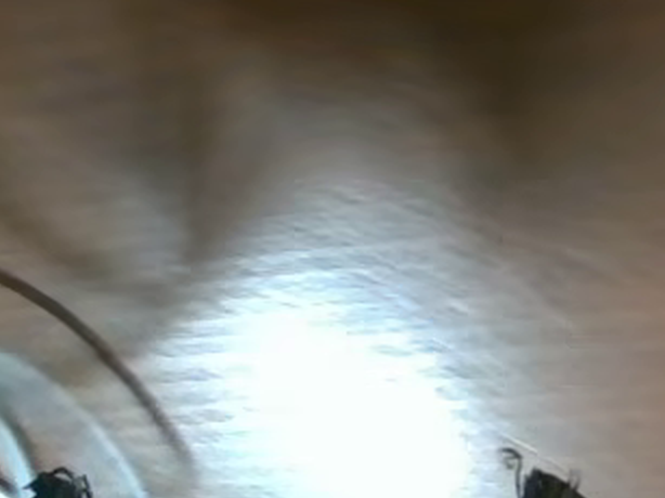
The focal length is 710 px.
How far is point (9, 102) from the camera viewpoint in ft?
0.393

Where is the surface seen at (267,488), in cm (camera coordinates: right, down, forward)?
(-1.4, 5.2, 15.0)

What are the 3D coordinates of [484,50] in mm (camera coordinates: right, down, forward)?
(24, -32, 116)

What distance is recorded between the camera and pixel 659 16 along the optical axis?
11.4 cm

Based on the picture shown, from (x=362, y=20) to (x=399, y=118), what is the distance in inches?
0.66

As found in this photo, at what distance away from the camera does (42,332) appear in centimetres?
13.7

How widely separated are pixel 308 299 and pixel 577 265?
0.049 meters

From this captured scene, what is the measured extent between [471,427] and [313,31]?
3.25 inches

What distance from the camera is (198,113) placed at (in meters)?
0.120

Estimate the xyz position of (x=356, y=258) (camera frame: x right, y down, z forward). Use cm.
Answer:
(0.4, 0.2, 13.0)

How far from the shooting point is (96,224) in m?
0.128

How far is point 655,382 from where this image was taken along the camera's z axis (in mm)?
138

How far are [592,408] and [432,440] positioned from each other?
0.032 m

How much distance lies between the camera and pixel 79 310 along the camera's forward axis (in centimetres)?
13.5

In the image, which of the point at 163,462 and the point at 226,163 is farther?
the point at 163,462

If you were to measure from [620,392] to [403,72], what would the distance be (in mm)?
75

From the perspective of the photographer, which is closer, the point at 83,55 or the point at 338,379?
the point at 83,55

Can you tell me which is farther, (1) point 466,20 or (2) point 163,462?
(2) point 163,462

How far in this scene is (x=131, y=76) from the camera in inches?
4.65

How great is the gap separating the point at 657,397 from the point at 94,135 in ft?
0.384

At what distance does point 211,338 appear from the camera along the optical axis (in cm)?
13.6
